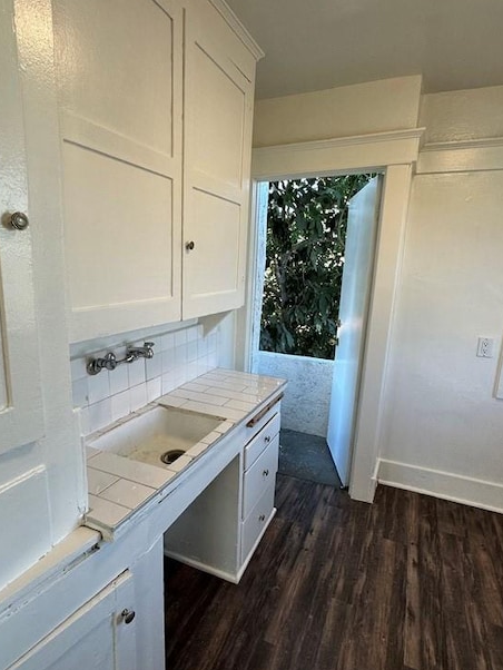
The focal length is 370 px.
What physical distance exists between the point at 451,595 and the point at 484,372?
122 cm

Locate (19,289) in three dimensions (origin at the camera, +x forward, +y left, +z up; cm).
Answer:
(64, 41, 8)

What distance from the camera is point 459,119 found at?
210 cm

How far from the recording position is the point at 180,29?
1224 millimetres

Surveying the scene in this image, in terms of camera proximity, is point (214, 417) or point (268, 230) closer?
point (214, 417)

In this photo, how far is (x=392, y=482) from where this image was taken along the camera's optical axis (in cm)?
256

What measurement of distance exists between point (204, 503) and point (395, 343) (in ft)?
5.07

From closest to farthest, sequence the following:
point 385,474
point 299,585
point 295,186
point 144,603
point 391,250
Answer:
1. point 144,603
2. point 299,585
3. point 391,250
4. point 385,474
5. point 295,186

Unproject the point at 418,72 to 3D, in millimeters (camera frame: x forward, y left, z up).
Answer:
(1855, -815, 1279)

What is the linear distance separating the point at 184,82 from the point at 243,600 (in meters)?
2.08

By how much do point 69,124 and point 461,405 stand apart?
8.08ft

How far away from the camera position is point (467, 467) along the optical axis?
2381 millimetres

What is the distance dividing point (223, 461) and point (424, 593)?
120 centimetres

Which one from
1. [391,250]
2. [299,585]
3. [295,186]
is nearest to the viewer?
[299,585]

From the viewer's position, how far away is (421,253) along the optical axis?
228 centimetres

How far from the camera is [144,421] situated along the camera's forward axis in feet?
5.13

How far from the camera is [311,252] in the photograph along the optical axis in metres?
3.36

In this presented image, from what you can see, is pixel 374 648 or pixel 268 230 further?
pixel 268 230

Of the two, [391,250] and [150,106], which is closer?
[150,106]

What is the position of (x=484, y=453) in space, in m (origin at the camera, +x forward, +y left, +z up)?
(2.33, -1.44, -0.74)

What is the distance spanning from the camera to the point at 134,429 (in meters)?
1.51

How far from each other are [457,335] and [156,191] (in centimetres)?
196

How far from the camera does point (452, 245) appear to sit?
222 cm
